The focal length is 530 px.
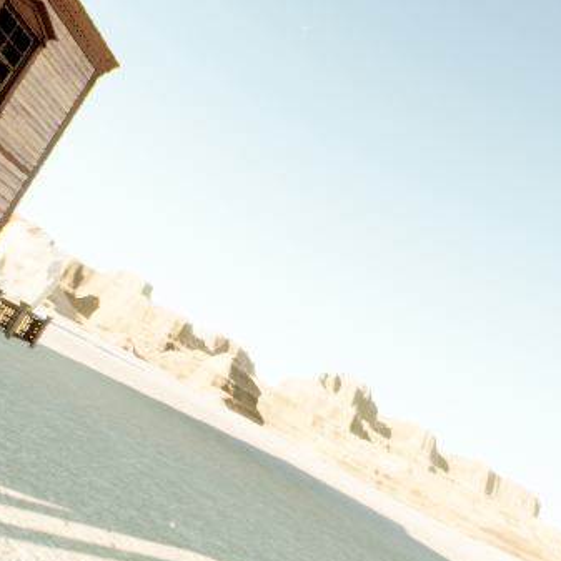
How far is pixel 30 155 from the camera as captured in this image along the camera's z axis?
12.6 meters

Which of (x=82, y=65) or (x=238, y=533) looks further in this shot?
(x=82, y=65)

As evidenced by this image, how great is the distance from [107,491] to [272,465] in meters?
14.7

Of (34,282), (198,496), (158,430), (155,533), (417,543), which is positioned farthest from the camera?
(34,282)

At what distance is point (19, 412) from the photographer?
20.2ft

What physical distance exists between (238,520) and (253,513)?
106cm

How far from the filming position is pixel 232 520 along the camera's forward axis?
20.5ft

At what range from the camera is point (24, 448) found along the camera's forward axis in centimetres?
477

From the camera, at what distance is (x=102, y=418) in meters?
8.92

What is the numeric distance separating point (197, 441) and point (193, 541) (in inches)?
350

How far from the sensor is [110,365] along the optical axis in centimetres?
2895

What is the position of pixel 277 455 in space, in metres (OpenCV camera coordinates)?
(-0.18, 9.52, 27.45)

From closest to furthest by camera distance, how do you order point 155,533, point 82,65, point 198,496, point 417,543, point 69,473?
point 155,533, point 69,473, point 198,496, point 82,65, point 417,543

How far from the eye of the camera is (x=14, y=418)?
572 cm

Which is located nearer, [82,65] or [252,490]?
[252,490]

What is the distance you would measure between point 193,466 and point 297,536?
2358 mm

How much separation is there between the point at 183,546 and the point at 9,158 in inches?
410

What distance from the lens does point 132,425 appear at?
10.0 meters

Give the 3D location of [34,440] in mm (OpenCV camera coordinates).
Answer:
(-2500, 1651, 5241)

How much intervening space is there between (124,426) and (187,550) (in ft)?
17.8

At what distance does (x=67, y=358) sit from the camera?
58.5ft

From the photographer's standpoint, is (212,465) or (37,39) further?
(37,39)

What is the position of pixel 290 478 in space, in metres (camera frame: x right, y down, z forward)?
(0.33, 6.71, 17.02)
